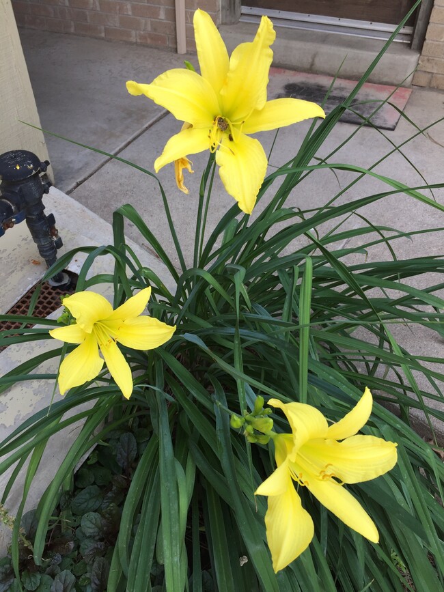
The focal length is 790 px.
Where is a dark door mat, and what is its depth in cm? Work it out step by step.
Position in the image: (340, 93)
Edges: (270, 80), (403, 108)
Apparent size = sqrt((403 - 270)^2 + (108 - 80)^2) = 136 px
True size ≈ 65.7 cm
Depth = focal length * true size / apparent size = 790 * 65.7 / 136 = 381.6 cm
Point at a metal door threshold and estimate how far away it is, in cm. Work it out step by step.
Position in the image: (328, 24)
Edges: (242, 13), (411, 35)
Apparent size = sqrt((411 - 242)^2 + (35 - 13)^2) = 170 px
True size ≈ 89.0 cm
Depth = focal length * true size / apparent size = 790 * 89.0 / 170 = 413.6 cm
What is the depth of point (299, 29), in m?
4.11
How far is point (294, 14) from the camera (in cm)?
415.2
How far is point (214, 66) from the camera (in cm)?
171.7
